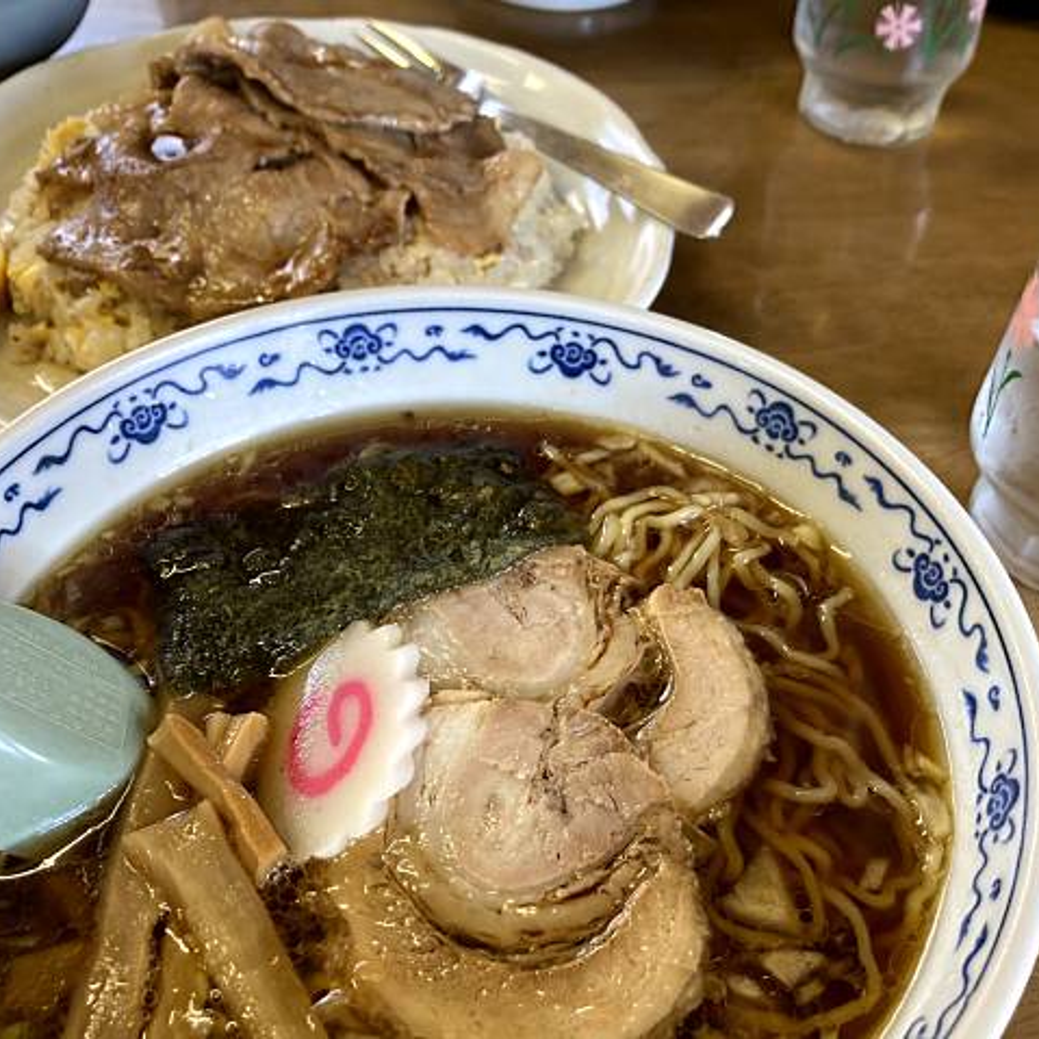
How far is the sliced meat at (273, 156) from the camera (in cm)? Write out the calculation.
Edge pixels: (38, 254), (509, 146)
Real span: about 14.4 cm
Span in the image = sqrt((509 - 38)^2 + (254 - 146)^2) = 483 px
Focal length: about 1190 px
Distance = focal length * real span / span in the image = 1190 * 14.4 / 483 = 35.5 cm
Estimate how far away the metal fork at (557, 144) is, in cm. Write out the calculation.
Edge pixels: (362, 45), (727, 226)
Real span: about 13.4 cm
Span in the image = sqrt((727 - 362)^2 + (226 - 45)^2) = 407 px
Distance = focal length * real span / span in the image = 1190 * 13.4 / 407 = 39.2 cm
